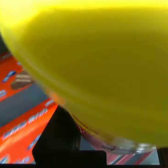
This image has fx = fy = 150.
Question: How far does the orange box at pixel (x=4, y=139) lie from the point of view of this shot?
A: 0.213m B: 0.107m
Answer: A

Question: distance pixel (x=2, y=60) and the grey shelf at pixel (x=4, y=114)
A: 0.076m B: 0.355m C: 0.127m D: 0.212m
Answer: C

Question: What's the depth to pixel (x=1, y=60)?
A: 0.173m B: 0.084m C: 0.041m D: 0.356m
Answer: D

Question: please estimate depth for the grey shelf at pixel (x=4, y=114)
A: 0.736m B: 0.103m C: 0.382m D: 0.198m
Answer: C

